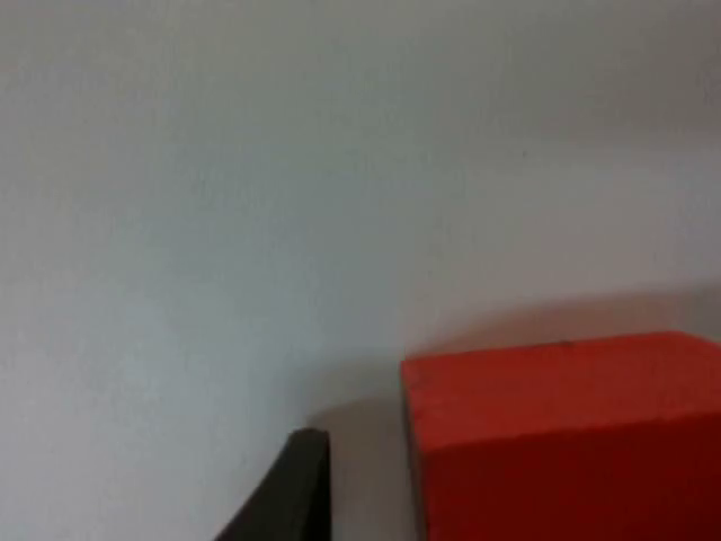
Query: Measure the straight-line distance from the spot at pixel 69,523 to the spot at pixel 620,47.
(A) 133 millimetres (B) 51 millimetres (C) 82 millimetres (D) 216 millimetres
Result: (A)
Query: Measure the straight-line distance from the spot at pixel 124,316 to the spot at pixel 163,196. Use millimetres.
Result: 24 millimetres
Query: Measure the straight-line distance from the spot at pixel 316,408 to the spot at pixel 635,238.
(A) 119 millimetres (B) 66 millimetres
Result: (B)
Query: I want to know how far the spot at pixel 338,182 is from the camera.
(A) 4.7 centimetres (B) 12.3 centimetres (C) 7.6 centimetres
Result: (B)
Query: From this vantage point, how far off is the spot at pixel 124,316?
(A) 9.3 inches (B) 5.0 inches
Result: (B)
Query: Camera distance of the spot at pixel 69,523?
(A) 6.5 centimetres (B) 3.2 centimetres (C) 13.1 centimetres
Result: (C)
